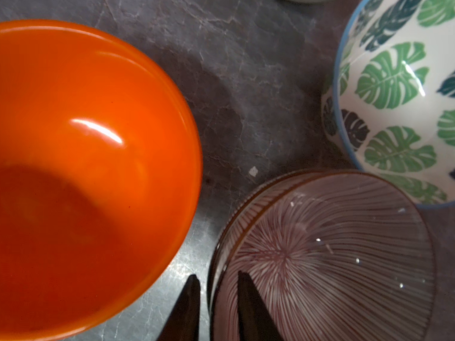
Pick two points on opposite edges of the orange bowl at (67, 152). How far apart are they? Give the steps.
Physical size ~ 11.0 cm
Opposite edges: (67, 23), (67, 335)
Apparent size = 335 - 23 = 312 px
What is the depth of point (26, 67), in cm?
8.8
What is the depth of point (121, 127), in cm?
11.2
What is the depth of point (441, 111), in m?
0.144
